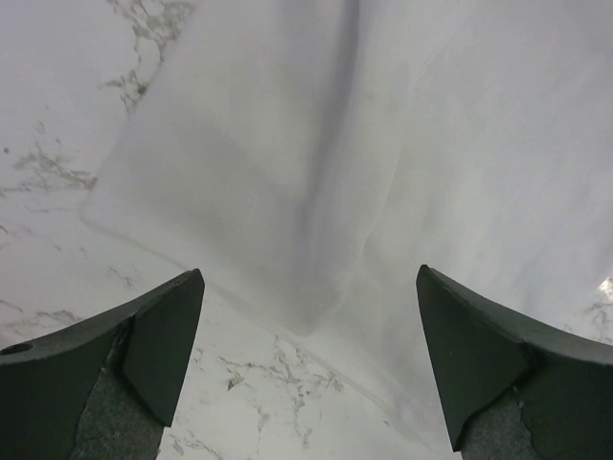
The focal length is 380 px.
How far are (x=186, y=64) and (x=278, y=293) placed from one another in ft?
0.470

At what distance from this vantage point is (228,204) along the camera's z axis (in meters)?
0.224

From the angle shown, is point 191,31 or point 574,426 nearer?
point 574,426

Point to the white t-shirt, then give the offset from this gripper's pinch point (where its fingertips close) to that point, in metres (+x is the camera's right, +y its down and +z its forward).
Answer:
[287,172], offset (-0.012, -0.053, 0.070)

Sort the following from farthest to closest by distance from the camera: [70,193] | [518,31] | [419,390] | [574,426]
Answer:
[419,390] → [70,193] → [518,31] → [574,426]

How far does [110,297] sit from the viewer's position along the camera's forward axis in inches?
9.44

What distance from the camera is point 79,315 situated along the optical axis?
24.3 centimetres

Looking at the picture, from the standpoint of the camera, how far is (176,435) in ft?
0.873

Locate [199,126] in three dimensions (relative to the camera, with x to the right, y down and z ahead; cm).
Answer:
(-6.4, -6.0, 21.3)

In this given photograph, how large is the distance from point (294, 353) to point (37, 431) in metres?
0.195

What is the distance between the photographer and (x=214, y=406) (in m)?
0.260

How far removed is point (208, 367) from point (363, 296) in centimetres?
11.5

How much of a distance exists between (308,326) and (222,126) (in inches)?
5.29

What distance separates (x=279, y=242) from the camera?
0.230 m

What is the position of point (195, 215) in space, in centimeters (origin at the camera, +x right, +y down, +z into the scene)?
(-7.0, -1.0, 22.6)

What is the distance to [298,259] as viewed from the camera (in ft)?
0.763

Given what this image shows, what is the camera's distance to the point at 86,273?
0.235 meters

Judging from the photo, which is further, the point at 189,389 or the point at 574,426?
the point at 189,389
